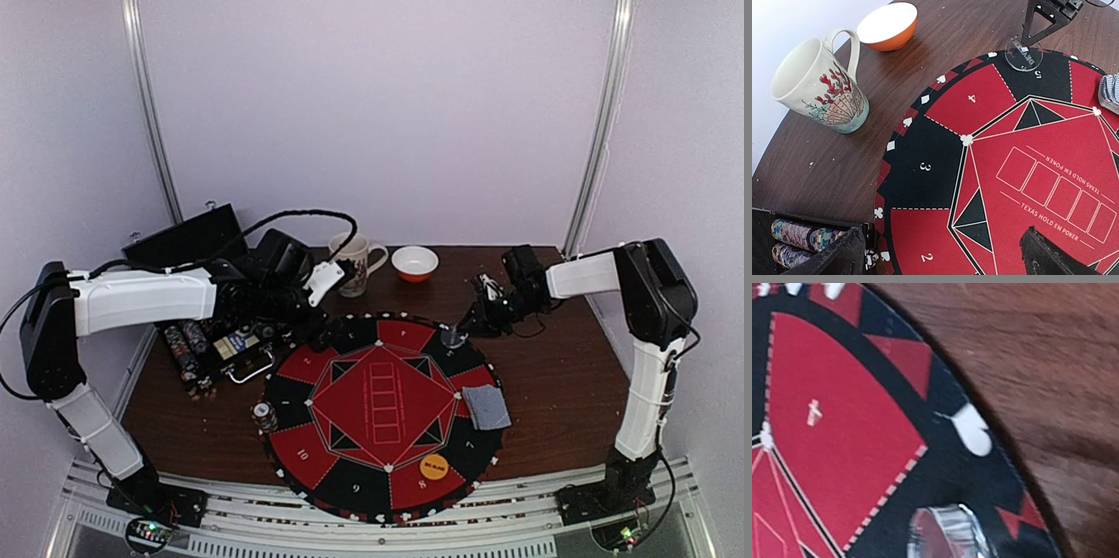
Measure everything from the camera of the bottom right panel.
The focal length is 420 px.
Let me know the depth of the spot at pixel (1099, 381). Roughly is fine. 9 cm.
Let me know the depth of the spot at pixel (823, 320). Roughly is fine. 18 cm.
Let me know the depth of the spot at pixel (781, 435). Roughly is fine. 21 cm.
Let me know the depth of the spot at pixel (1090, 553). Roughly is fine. 10 cm.
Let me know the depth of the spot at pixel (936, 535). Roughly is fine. 12 cm.
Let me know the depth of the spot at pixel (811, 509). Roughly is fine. 19 cm.
